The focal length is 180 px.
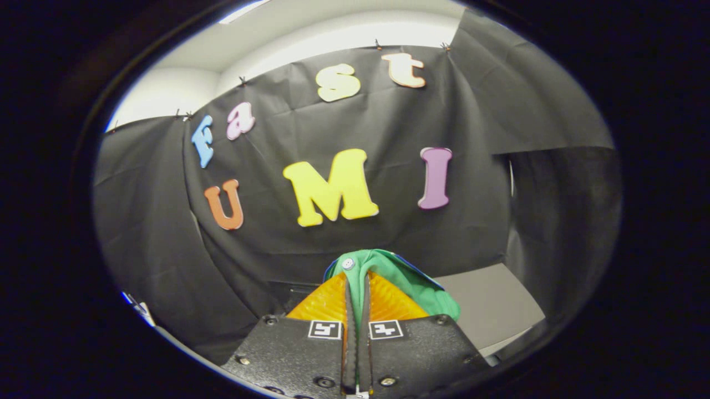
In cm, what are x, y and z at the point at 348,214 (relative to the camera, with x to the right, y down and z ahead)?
(-4.9, 6.2, 72.8)

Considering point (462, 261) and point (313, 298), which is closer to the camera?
point (313, 298)

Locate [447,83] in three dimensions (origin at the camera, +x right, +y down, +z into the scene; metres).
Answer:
(0.387, -0.598, 0.543)

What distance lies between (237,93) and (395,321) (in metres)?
1.192

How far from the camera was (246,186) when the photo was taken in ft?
2.434

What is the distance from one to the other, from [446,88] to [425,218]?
679 mm

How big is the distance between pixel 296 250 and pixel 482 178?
0.918 meters

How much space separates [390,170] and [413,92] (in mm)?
405

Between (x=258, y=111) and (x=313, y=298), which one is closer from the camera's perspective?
(x=313, y=298)

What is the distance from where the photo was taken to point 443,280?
386 millimetres

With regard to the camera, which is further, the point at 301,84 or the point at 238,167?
the point at 238,167

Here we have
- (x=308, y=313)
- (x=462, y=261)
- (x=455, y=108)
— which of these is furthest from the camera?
(x=462, y=261)

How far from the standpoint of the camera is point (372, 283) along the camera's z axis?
4.42 inches

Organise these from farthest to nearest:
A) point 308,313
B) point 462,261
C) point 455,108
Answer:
1. point 462,261
2. point 455,108
3. point 308,313

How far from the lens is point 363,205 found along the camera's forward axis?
71.5 cm

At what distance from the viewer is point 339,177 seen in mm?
694

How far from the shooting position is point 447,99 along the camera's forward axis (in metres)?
0.569

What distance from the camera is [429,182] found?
679 mm

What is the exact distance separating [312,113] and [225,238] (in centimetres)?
92.6

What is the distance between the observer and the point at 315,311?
79 mm

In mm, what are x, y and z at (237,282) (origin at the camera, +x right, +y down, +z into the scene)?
(-827, 632, 863)

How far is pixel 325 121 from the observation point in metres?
0.645

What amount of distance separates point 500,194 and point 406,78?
69.1 cm
